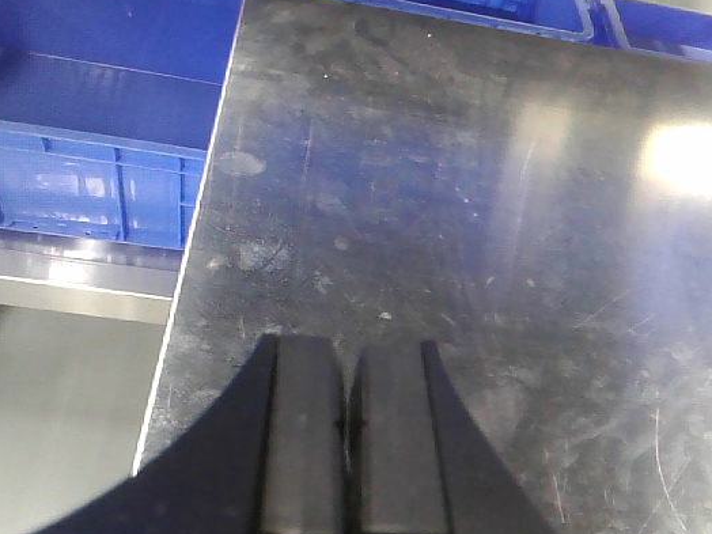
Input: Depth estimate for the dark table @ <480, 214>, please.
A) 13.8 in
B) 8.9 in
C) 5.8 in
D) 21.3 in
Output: A) 13.8 in
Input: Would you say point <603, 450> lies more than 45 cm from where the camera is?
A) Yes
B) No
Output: B) No
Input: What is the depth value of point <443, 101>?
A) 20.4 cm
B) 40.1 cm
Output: B) 40.1 cm
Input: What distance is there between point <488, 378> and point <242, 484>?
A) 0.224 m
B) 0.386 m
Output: A) 0.224 m
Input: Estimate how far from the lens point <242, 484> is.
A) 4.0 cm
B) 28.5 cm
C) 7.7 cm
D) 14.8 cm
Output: C) 7.7 cm
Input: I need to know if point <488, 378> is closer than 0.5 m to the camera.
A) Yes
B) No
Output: A) Yes
